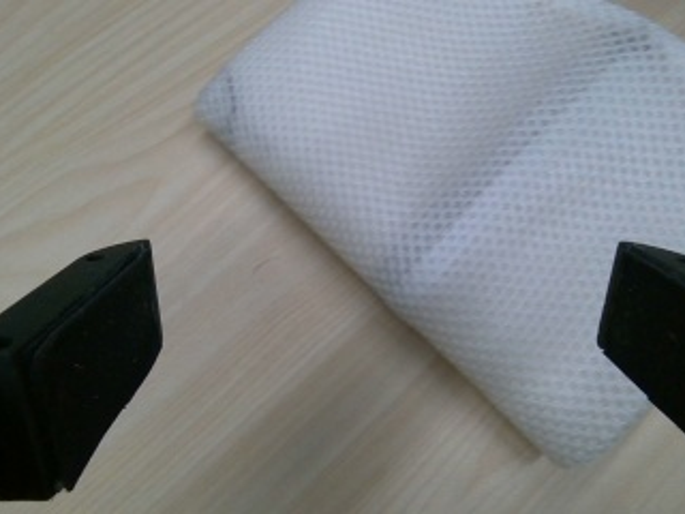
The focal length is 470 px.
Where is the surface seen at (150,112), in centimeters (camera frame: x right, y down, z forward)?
(-8.5, -6.4, 20.7)

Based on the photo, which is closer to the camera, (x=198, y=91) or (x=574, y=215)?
(x=574, y=215)

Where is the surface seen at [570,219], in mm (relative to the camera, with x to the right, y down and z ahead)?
(89, -15, 181)

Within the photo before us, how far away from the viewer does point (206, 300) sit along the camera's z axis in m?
0.18

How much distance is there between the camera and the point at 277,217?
7.60 inches

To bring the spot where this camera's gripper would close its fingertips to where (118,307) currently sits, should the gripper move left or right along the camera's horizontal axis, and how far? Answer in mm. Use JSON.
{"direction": "left", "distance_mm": 49}

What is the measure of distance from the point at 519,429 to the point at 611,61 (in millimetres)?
163

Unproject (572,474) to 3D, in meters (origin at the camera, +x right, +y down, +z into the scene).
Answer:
(0.083, 0.078, 0.166)

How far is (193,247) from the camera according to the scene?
0.19 meters

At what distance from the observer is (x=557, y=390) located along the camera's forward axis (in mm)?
169

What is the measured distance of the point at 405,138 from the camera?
194mm

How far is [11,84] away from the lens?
0.683ft

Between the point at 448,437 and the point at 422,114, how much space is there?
13.0 centimetres

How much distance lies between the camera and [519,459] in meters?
0.17

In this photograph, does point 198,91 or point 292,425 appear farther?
point 198,91

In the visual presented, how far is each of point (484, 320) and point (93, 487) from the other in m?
0.15

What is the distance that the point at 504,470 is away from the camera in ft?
0.54

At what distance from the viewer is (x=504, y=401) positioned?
0.17 metres

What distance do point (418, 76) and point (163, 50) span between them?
11.9 cm

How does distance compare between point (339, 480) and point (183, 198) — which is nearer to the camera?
point (339, 480)

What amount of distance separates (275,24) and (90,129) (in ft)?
0.31

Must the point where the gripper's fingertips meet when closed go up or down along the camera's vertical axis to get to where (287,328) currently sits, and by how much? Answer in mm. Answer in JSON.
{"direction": "down", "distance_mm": 25}

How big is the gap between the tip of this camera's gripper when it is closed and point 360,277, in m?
0.07

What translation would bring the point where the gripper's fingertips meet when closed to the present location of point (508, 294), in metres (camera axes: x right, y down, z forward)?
(0.051, 0.012, 0.061)

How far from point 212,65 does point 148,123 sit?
1.60 inches
